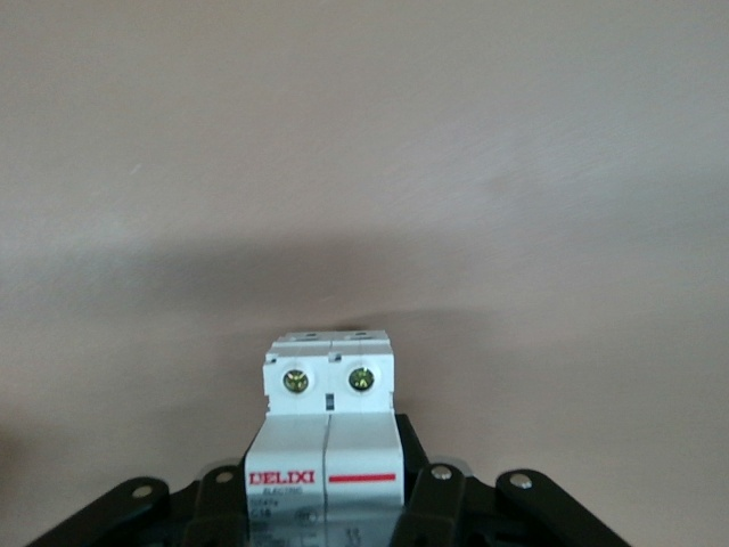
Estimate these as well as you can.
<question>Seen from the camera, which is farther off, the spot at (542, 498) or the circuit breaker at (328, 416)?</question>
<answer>The circuit breaker at (328, 416)</answer>
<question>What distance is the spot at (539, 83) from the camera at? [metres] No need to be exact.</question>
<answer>0.17 metres</answer>
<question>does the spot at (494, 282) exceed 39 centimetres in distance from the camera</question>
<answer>No</answer>
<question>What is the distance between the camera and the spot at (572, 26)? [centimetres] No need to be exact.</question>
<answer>17 centimetres</answer>
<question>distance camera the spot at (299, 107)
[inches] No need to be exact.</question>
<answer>7 inches</answer>
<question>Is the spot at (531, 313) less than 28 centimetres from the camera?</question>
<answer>Yes</answer>
